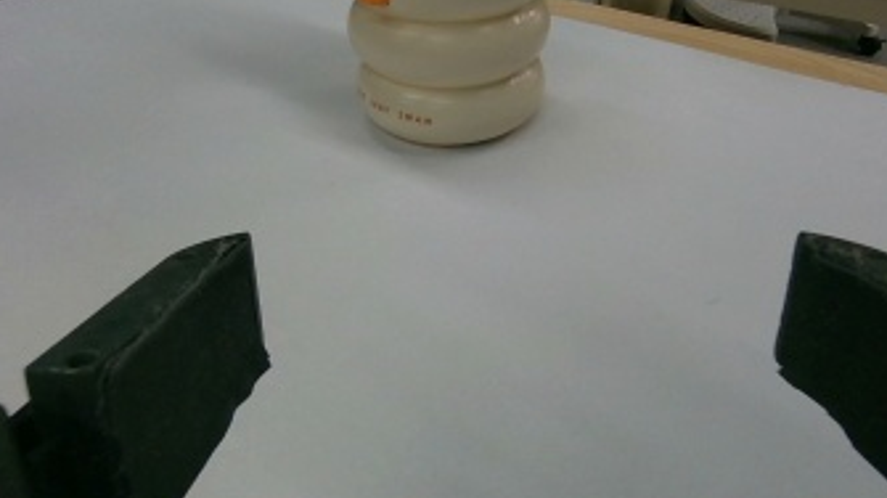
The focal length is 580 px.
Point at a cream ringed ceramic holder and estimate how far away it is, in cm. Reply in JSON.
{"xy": [446, 19], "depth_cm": 25.3}
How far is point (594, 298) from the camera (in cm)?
21.8
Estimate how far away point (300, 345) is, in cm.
20.3
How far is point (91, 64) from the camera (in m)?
0.382
